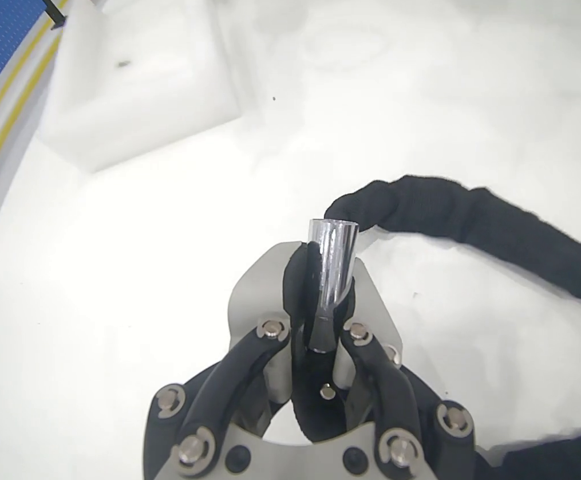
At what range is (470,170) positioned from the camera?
0.185 m

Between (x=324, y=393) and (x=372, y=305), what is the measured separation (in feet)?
0.130

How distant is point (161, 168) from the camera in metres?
0.247

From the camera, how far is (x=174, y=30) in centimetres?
30.9

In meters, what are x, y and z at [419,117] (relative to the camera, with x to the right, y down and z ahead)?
(0.099, -0.093, 0.212)

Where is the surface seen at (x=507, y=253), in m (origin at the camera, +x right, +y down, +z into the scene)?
(0.126, 0.007, 0.151)

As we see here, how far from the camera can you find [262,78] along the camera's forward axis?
267 mm

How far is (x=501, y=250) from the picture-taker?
0.500 ft

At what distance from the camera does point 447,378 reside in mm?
138

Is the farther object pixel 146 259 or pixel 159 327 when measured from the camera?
pixel 146 259

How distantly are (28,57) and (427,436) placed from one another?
2954 mm

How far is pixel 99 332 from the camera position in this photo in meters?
0.195

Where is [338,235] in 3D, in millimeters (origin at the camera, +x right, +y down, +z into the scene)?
(17, -2, 97)

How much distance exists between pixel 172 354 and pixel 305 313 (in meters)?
0.124

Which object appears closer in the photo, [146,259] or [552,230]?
[552,230]

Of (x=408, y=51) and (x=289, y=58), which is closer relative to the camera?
(x=408, y=51)

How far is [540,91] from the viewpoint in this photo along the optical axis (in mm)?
199

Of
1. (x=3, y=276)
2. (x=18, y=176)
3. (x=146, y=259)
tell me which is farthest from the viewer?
(x=18, y=176)

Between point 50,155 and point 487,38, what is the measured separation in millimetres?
438

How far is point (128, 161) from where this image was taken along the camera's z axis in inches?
10.28

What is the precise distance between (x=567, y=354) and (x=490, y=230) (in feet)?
0.257

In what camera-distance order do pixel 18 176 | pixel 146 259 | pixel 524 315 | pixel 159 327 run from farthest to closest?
pixel 18 176 > pixel 146 259 > pixel 159 327 > pixel 524 315

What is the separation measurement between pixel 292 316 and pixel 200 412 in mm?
40
